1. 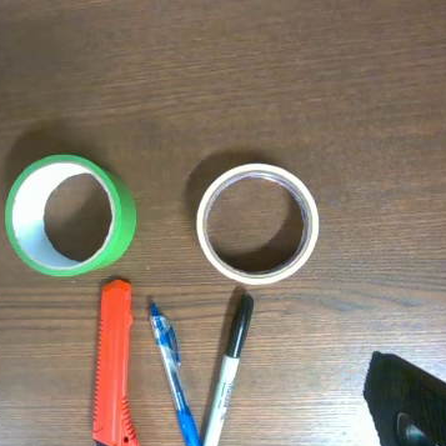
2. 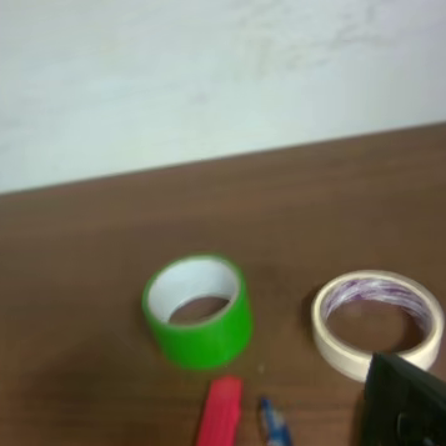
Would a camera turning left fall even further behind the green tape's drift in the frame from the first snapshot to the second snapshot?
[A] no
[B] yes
B
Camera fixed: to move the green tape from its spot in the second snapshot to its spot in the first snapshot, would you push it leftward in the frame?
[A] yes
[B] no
A
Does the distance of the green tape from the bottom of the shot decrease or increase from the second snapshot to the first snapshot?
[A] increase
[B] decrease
A
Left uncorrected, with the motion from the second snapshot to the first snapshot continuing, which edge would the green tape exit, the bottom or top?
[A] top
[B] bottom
A
